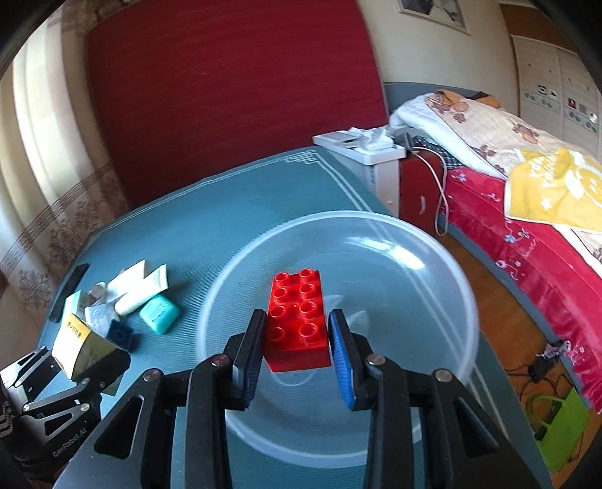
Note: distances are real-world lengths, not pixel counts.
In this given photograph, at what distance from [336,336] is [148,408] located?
82 millimetres

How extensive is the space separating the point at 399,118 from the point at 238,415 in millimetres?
1633

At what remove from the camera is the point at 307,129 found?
46.92 inches

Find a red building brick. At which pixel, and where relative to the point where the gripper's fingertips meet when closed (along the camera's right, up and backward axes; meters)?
[297,320], offset (0.000, 0.004, 0.012)

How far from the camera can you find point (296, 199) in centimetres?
35.2

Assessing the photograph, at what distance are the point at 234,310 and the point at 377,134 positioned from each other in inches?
34.80

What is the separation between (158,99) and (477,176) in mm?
1708

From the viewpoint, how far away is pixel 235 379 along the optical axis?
0.073m

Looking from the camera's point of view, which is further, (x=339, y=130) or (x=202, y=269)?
(x=339, y=130)

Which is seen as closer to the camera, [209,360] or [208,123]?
[209,360]

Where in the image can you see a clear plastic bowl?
[444,271]

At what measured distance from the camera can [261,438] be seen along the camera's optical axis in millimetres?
109

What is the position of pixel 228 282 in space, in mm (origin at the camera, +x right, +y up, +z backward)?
(-66, -24, -220)

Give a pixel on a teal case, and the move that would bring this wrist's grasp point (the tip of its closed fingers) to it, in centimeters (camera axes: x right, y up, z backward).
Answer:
(160, 314), offset (-15.1, -2.6, -9.2)

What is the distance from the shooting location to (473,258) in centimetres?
100.4

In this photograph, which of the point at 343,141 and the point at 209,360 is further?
the point at 343,141

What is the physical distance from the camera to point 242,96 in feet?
3.259

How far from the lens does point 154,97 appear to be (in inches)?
32.68

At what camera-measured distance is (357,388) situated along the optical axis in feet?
0.218

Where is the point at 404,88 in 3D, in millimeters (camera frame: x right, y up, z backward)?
(811, 1271, -1250)
